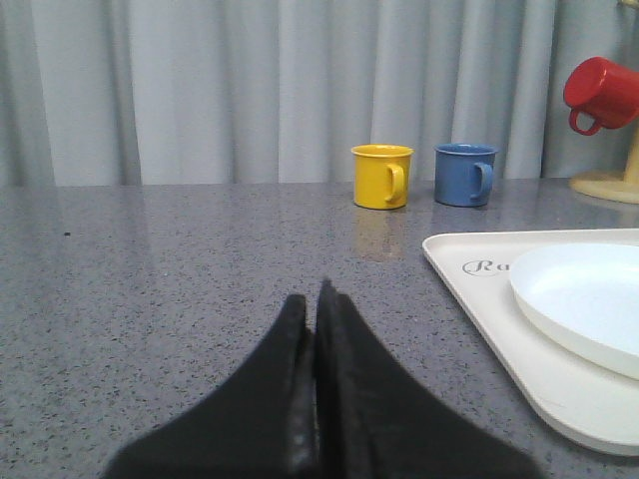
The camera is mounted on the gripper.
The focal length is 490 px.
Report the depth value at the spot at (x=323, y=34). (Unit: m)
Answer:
About 0.682 m.
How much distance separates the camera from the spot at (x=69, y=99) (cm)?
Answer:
About 67.8 cm.
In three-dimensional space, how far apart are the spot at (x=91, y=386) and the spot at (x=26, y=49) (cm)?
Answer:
About 58.3 cm.
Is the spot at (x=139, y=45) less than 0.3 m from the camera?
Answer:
No.
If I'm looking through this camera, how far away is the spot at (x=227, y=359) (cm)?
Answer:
About 29.4 cm.
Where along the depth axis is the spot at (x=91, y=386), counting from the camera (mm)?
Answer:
About 272 mm.
